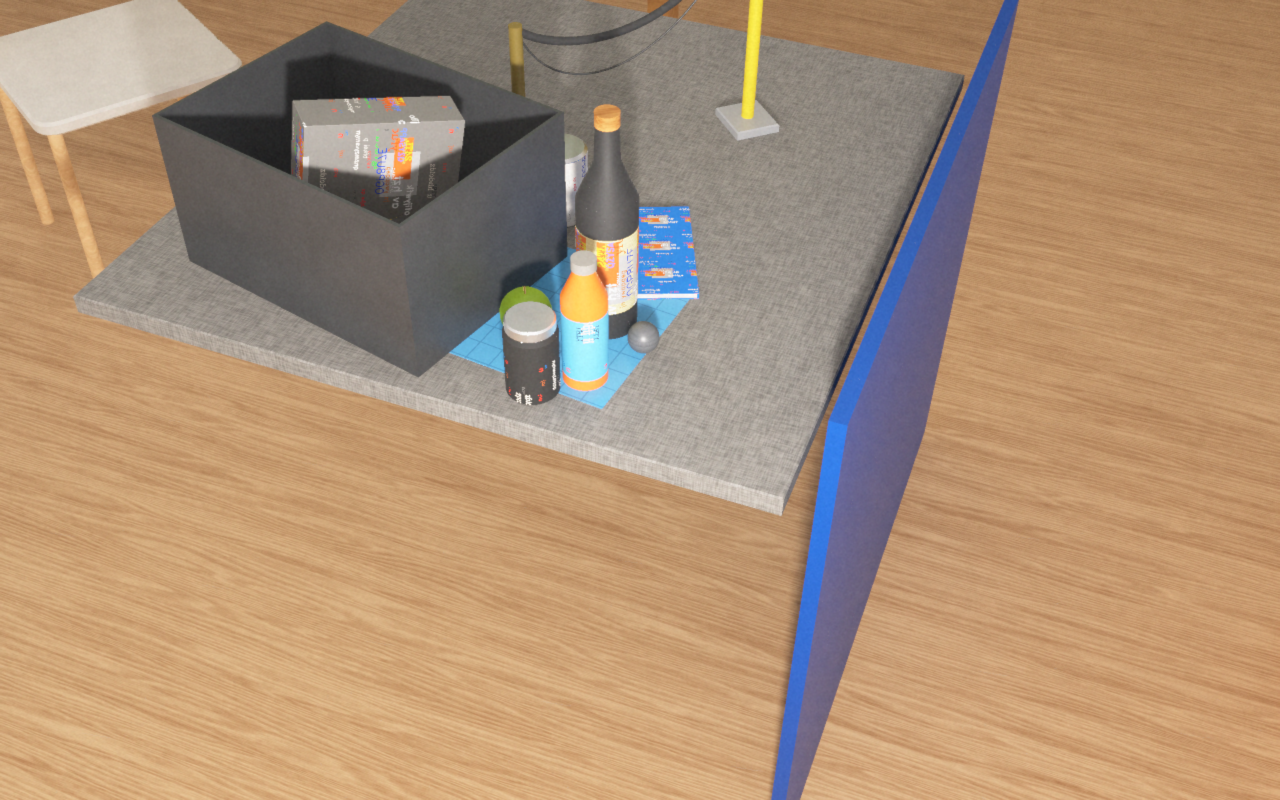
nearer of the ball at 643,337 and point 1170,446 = ball at 643,337
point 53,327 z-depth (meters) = 2.93
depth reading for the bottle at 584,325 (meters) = 1.56
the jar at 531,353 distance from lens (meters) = 1.54
